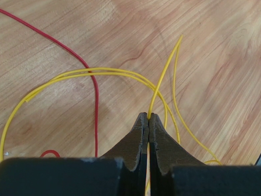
Q1. When you look at this picture and think about how far things are from the camera, which would you say is nearer, the point at (x=215, y=35) or the point at (x=90, y=48)?
A1. the point at (x=90, y=48)

Q2. Tell me how far into the scene the point at (x=189, y=52) sits, measured from the camera. Give it in inches.
A2. It's about 8.9 inches away.

Q3. What's the camera's distance to the point at (x=89, y=106)? Give it in inches.
A3. Roughly 6.9 inches.

Q4. Estimate how far from the lens the point at (x=113, y=106) is. Give it in inches.
A4. It's about 7.3 inches away.

